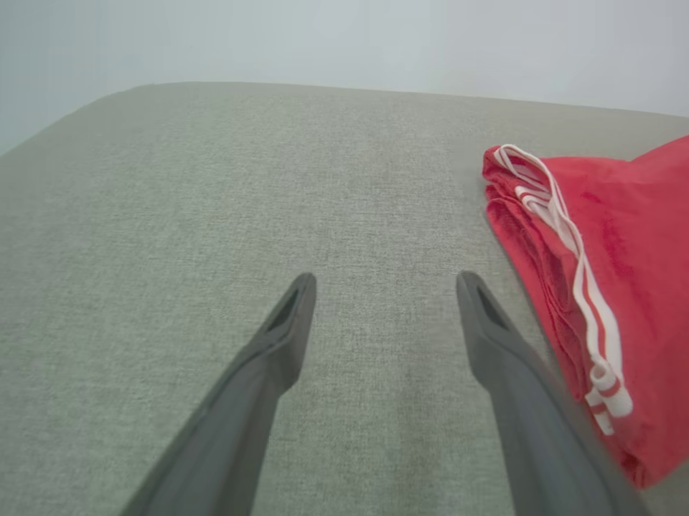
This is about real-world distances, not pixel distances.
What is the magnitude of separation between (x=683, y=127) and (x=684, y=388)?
0.372 m

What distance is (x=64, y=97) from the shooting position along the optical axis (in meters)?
0.663

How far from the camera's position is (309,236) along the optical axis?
8.23 inches

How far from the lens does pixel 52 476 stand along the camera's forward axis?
0.137 m

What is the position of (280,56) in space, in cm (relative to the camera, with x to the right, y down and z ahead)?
(-10.5, -33.7, 59.9)

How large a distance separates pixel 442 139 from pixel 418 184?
0.081 meters

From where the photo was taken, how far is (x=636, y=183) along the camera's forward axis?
198 mm

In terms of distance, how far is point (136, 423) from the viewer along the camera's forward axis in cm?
14.7

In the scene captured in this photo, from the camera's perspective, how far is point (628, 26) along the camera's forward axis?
0.504m

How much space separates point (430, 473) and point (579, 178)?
207 mm

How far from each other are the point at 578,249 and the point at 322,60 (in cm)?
55.7

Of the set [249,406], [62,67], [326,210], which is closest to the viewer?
[249,406]

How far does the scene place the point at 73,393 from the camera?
6.13 inches

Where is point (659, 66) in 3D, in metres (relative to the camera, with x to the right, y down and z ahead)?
(0.540, -0.335, 0.528)

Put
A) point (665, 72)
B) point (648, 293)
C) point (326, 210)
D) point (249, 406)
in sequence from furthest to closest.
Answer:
point (665, 72), point (326, 210), point (648, 293), point (249, 406)

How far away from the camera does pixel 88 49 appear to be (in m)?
0.613

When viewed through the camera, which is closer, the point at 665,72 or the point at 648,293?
the point at 648,293

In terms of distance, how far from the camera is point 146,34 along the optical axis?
23.41 inches

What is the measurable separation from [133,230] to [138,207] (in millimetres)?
22

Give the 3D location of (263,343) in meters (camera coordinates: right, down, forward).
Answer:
(-0.019, 0.020, 0.083)

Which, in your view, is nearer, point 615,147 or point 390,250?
point 390,250

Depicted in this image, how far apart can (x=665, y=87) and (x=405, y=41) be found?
471 mm
